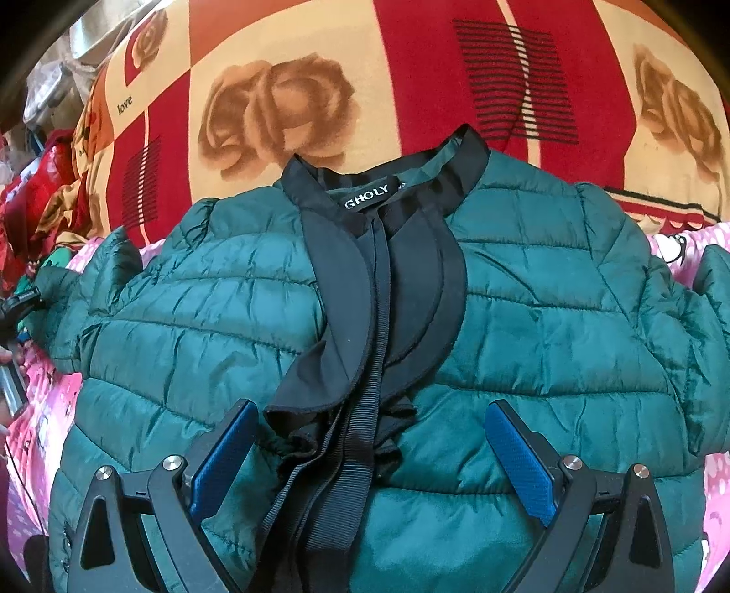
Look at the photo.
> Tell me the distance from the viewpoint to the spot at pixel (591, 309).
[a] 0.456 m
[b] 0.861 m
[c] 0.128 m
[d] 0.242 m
[c]
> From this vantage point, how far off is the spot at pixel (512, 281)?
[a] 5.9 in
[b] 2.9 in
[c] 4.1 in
[a]
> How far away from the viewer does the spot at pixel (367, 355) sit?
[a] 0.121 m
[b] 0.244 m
[a]
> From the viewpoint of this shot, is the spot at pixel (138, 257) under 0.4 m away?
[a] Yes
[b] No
[a]
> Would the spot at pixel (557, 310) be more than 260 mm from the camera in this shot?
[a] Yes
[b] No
[b]
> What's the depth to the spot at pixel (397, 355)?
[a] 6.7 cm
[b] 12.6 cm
[b]
